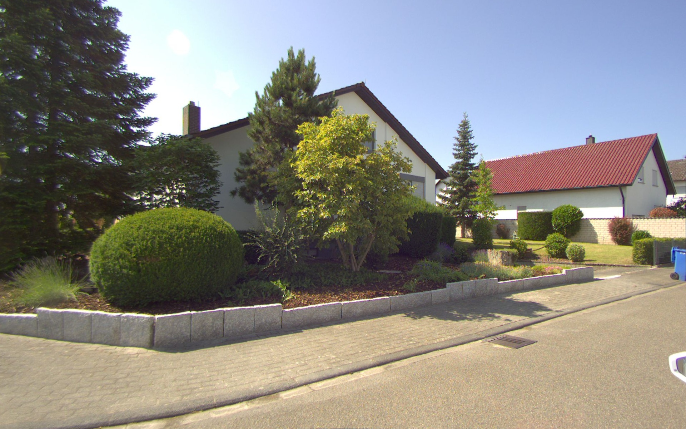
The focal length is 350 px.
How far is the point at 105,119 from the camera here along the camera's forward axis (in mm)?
8630

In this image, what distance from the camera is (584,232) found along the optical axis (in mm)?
24163

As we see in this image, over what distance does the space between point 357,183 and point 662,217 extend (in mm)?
22678

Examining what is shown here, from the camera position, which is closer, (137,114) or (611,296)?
(611,296)

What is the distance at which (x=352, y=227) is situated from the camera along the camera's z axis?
6.61m

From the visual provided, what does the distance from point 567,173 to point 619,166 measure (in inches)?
131

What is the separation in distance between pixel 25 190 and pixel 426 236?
34.7ft

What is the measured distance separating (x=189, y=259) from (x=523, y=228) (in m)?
26.0

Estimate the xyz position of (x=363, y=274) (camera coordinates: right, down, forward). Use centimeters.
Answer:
(39, 117, 746)

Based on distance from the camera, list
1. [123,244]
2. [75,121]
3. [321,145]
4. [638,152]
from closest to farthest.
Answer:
1. [123,244]
2. [321,145]
3. [75,121]
4. [638,152]

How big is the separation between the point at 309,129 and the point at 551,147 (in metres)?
32.8

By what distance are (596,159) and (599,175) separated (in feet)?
9.11

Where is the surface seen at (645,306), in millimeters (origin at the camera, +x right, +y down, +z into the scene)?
(5643, 1620, 6628)

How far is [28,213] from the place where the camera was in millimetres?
9136

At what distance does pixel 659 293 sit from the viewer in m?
7.90

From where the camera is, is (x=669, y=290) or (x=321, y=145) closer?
(x=321, y=145)

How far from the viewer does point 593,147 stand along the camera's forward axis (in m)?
29.7

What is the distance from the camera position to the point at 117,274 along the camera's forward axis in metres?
5.18

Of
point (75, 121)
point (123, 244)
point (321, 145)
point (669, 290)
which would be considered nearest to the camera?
point (123, 244)

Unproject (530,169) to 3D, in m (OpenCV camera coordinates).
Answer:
(16.62, -4.08, 31.64)

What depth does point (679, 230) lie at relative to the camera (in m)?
20.3

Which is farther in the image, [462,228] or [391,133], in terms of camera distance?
[462,228]

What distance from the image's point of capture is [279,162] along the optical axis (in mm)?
7745
